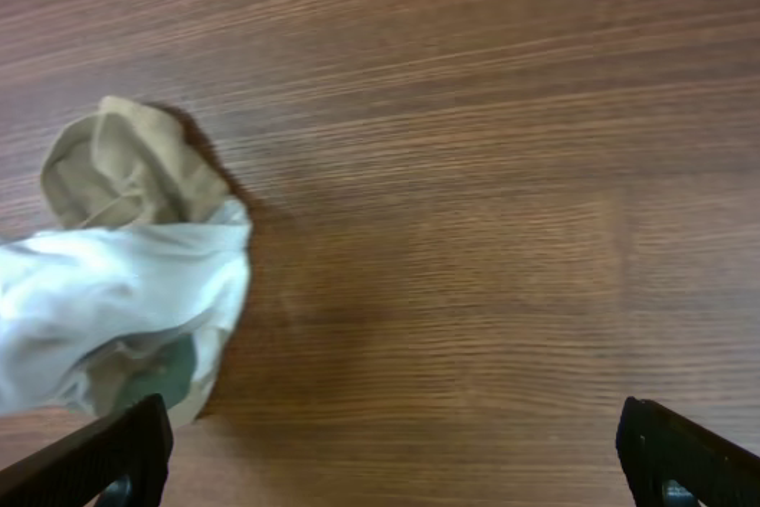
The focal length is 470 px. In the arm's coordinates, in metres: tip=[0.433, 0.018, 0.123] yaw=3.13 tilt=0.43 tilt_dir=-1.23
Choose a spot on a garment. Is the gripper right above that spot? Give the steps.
Garment: at (100, 301)
Spot straight below the gripper: (448, 314)
Error right in the image ≈ -0.155 m
Error up in the image ≈ 0.007 m
Image right, in the arm's axes = (cos(yaw), sin(yaw)) = (cos(3.13), sin(3.13)) = (-1.000, 0.012)
Image up, in the arm's axes = (-sin(yaw), cos(yaw)) = (-0.012, -1.000)
Move = error right × image right + error up × image up = -0.155 × (-1.000, 0.012) + 0.007 × (-0.012, -1.000) = (0.155, -0.009) m
New position = tip + move = (0.433, 0.018) + (0.155, -0.009) = (0.588, 0.009) m
Length of the move = √(0.155² + (-0.009)²) = 0.155 m
Lined up (within 0.02 m)? 0.155 ≥ 0.02, so no
